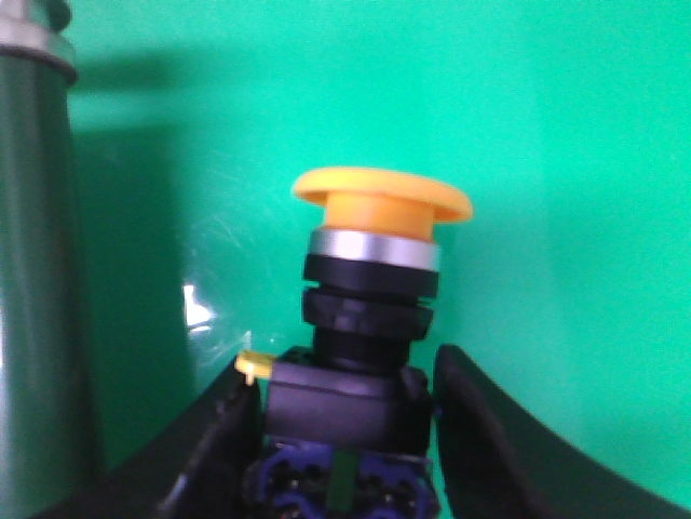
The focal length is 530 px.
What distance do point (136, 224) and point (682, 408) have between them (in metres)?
0.181

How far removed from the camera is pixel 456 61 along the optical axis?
0.577 feet

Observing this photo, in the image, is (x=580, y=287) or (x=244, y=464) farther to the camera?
(x=580, y=287)

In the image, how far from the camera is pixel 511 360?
168 mm

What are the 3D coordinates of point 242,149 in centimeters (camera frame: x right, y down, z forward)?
(-3.0, -2.9, 16.1)

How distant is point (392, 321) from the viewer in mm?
98

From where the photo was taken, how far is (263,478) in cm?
7.4

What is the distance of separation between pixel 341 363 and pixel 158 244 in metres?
0.081

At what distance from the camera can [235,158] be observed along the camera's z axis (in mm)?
160

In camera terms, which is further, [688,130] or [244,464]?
[688,130]

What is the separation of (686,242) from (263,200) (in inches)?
5.54

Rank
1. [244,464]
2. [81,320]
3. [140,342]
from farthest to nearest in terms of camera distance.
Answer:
[140,342], [81,320], [244,464]

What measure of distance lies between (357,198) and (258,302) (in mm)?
66

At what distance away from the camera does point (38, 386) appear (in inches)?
3.51

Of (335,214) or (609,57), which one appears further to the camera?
(609,57)

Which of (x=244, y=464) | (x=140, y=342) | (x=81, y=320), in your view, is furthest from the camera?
(x=140, y=342)

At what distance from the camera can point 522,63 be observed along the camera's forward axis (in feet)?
0.587

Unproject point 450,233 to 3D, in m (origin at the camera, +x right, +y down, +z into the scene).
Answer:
(0.035, -0.004, 0.169)

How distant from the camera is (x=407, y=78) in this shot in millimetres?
172

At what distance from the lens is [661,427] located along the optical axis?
17.3 cm

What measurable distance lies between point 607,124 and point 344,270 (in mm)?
128

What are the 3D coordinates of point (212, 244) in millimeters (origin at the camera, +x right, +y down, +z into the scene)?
(-38, -1, 157)

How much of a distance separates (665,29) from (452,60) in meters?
0.078
